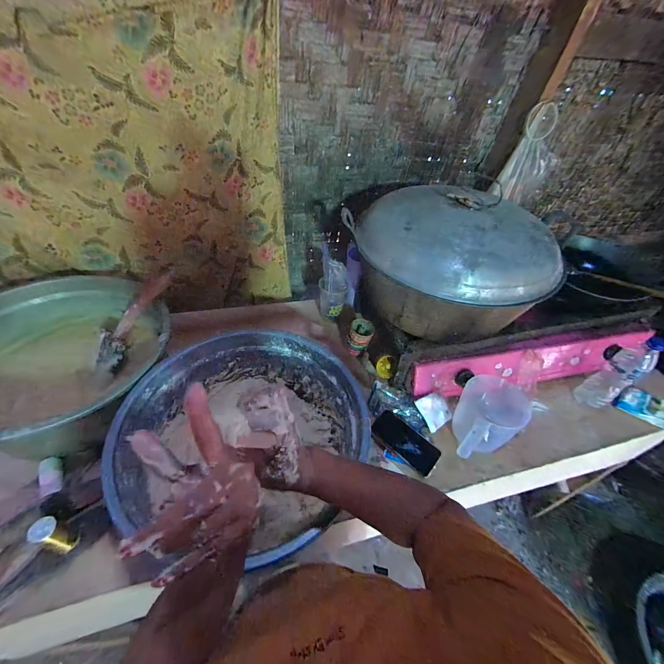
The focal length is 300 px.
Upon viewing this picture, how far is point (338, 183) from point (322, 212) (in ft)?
0.341

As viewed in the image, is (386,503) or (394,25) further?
(394,25)

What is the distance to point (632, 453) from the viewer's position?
989mm

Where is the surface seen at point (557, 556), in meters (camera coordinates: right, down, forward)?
(0.957, 0.950, 1.263)

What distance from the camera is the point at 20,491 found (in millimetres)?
560

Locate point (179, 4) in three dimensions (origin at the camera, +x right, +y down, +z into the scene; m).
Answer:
(-0.266, -0.572, 0.521)

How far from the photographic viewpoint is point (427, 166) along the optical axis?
3.212 feet

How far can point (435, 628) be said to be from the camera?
291mm

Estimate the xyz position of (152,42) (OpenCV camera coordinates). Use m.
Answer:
(-0.328, -0.531, 0.546)

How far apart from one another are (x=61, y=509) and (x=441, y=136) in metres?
1.278

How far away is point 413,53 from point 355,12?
172 mm

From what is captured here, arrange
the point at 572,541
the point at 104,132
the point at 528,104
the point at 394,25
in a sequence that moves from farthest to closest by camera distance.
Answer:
the point at 572,541 > the point at 528,104 > the point at 394,25 > the point at 104,132

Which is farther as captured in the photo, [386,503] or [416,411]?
[416,411]

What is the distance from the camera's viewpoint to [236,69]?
25.06 inches

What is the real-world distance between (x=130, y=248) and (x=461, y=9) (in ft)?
3.331

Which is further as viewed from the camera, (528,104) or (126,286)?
(528,104)

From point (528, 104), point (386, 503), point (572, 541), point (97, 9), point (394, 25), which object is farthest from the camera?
point (572, 541)

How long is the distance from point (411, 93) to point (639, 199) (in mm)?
1338

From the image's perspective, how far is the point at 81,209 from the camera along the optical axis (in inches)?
27.77

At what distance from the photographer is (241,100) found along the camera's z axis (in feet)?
2.221

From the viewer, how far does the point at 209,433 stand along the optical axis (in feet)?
0.727

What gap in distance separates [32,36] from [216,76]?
11.35 inches

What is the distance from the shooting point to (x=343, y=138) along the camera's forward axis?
84.7 centimetres
